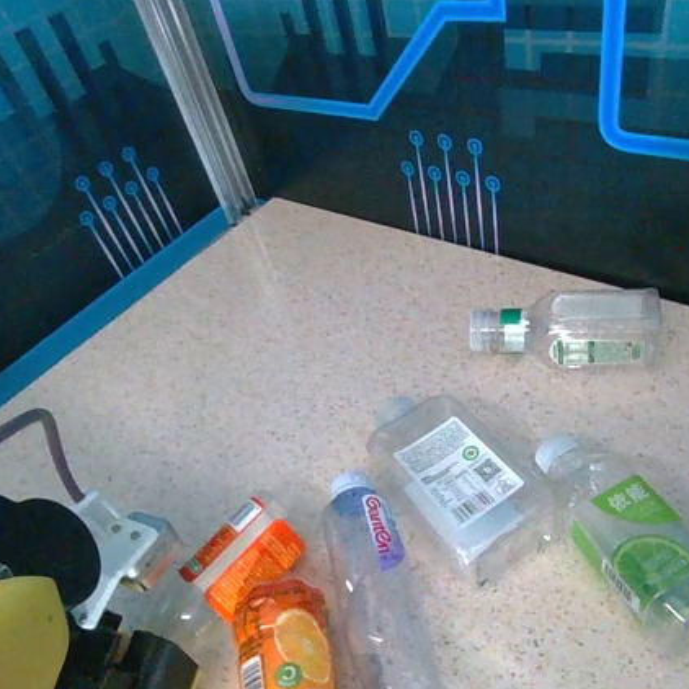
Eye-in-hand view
Q: Mirror this picture across its horizontal midline: is the lime-labelled bottle near [624, 528] now right or left of centre?
A: Right
Q: For a person standing where the camera is and facing the same way, which hand, left or right, is farther from the white cap near [559, 444]?
A: Left
